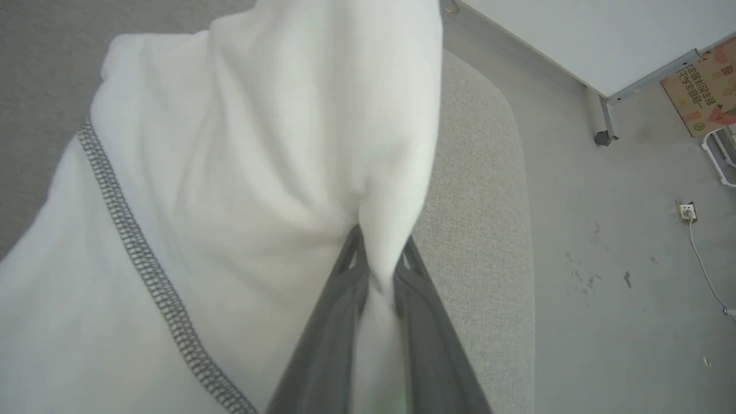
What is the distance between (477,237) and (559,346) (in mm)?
717

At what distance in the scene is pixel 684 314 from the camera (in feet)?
3.305

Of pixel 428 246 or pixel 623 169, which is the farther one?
pixel 623 169

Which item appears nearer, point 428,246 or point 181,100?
point 181,100

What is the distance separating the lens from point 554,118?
3.335 feet

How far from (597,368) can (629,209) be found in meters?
0.628

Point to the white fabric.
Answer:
(259,143)

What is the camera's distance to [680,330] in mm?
968

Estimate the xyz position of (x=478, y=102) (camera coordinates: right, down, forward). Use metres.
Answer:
(0.118, -0.113, 0.305)

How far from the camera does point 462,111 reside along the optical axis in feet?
0.929

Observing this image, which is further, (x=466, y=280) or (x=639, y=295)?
(x=639, y=295)

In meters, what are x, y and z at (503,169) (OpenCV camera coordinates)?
(0.138, -0.038, 0.289)

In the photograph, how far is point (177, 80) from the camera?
0.496ft

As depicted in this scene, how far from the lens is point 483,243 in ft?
0.809

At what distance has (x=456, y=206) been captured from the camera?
24.5cm

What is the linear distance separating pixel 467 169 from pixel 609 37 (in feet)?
3.364

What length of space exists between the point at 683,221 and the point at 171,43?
6.025ft

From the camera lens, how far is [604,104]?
1.067 metres
